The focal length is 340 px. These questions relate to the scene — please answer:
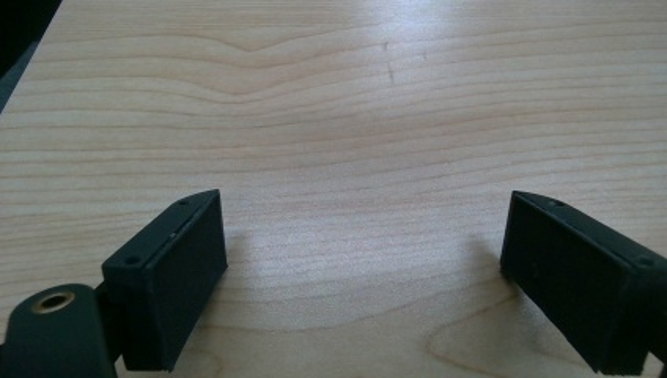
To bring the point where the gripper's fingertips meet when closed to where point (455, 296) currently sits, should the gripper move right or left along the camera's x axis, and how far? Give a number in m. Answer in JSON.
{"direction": "right", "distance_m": 0.026}

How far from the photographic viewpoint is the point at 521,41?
149 millimetres

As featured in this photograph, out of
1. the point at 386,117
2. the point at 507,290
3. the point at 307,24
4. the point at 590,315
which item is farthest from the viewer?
the point at 307,24

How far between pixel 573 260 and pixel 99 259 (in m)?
0.13

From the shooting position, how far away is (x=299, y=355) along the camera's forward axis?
92 mm

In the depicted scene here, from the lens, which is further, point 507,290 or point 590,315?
point 507,290

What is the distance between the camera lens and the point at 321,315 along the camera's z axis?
0.316ft

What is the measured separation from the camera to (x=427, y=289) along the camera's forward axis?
10.0 cm

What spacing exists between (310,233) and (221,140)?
0.163 ft

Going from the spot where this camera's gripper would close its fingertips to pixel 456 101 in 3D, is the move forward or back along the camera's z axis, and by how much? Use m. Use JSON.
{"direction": "forward", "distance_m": 0.020}

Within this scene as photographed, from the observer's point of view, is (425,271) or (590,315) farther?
(425,271)

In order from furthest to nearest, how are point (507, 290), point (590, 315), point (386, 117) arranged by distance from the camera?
point (386, 117) → point (507, 290) → point (590, 315)

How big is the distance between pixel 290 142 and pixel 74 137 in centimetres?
8.1

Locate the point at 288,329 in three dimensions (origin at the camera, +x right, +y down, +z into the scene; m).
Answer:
(-0.012, 0.039, 0.095)

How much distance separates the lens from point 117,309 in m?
0.06

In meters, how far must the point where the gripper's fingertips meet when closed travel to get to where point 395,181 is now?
0.02

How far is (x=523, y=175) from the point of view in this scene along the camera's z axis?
0.386 ft

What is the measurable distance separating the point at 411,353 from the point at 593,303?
0.150ft

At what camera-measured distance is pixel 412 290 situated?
0.10 meters

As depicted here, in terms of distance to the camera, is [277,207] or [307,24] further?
[307,24]

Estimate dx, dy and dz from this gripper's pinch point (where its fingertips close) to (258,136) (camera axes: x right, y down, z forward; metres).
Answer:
(-0.037, -0.027, 0.012)

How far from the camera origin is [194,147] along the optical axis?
124 mm

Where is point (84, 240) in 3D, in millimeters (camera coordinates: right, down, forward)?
(-79, 16, 108)

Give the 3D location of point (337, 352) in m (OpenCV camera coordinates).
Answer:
(0.001, 0.044, 0.092)

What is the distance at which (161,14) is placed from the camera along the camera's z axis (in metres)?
0.16

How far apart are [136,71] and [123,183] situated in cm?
5.4

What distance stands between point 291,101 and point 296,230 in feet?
0.18
